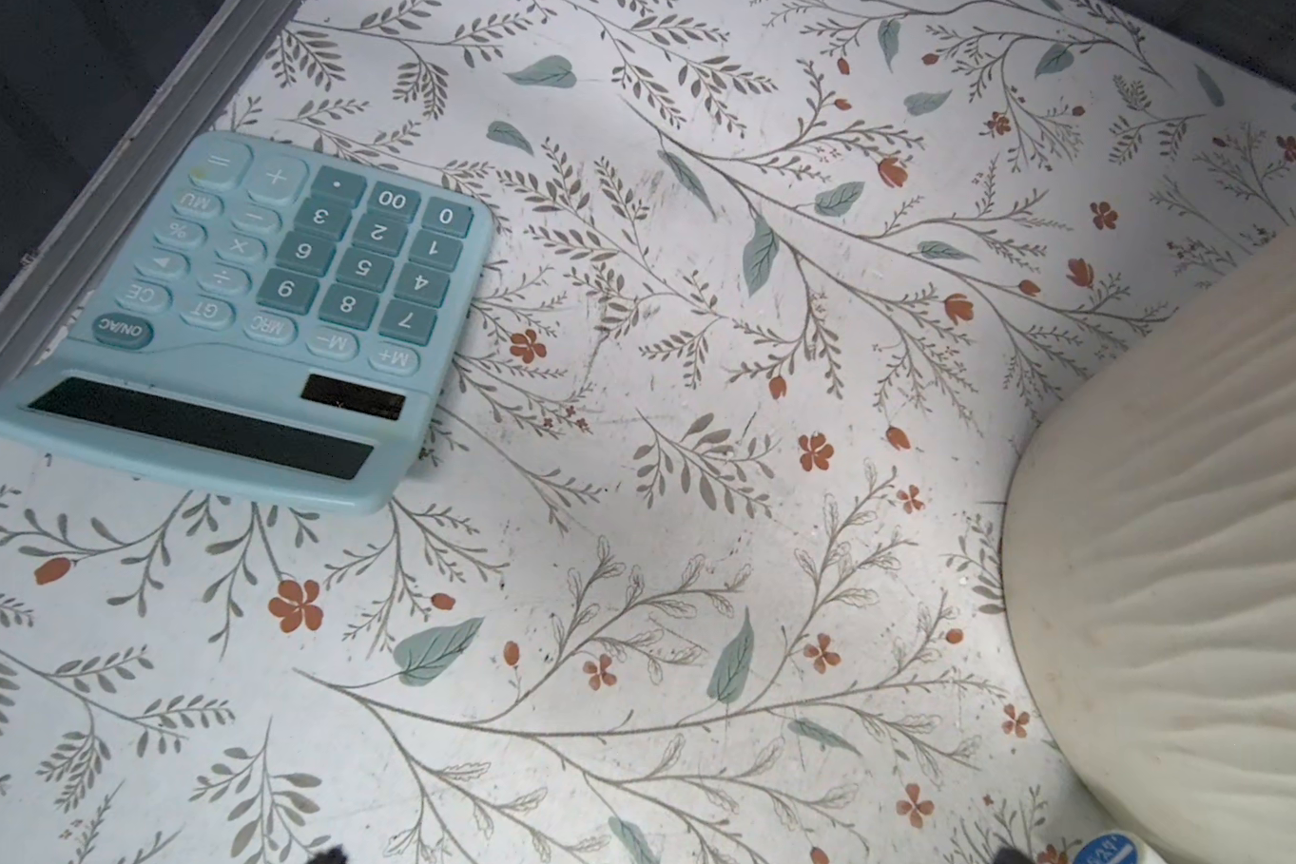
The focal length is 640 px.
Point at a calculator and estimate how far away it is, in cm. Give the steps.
Location: (247, 367)
Edge pixels: (104, 275), (442, 380)
Apparent span = sqrt((442 - 104)**2 + (380 - 275)**2) = 354 px
True span ~ 12.1 cm
Distance = focal length * true span / apparent span = 640 * 12.1 / 354 = 21.9 cm
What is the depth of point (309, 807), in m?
0.21
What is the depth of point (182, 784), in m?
0.21
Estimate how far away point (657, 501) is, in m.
0.26
